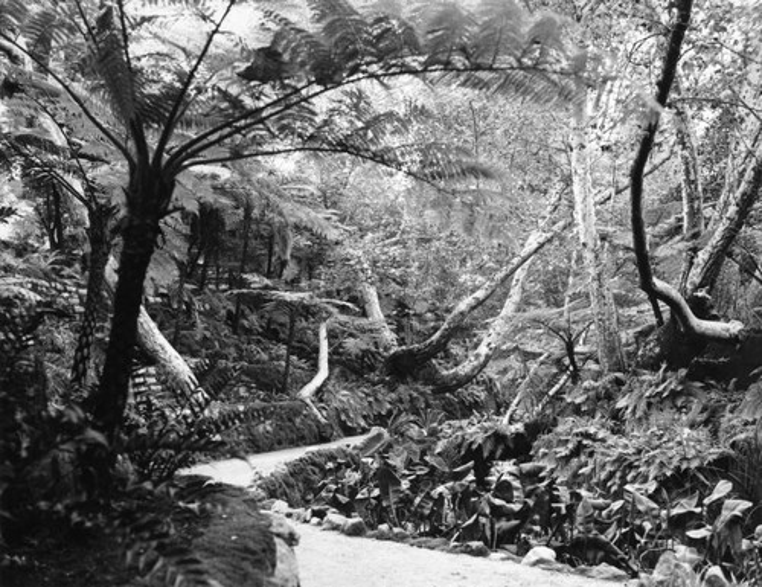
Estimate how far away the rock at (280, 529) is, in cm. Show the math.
Opposite edges: (267, 512), (296, 546)
Actual span ≈ 17.3 cm
Span in the image = √((296 − 267)² + (546 − 512)²) = 45 px
Focal length ≈ 630 px
Distance = focal length × actual span ÷ span in the image = 630 × 17.3 ÷ 45 = 242.2 cm
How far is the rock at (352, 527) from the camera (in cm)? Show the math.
Opposite edges: (341, 528), (367, 528)
Actual span ≈ 16.5 cm
Span in the image = 367 − 341 = 26 px
Distance = focal length × actual span ÷ span in the image = 630 × 16.5 ÷ 26 = 399.8 cm
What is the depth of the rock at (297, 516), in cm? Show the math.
Opposite edges: (287, 512), (309, 519)
Actual span ≈ 17.2 cm
Span in the image = √((309 − 287)² + (519 − 512)²) = 23 px
Distance = focal length × actual span ÷ span in the image = 630 × 17.2 ÷ 23 = 471.1 cm
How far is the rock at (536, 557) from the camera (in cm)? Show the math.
Opposite edges: (521, 560), (556, 557)
Actual span ≈ 18.4 cm
Span in the image = √((556 − 521)² + (560 − 557)²) = 35 px
Distance = focal length × actual span ÷ span in the image = 630 × 18.4 ÷ 35 = 331.2 cm
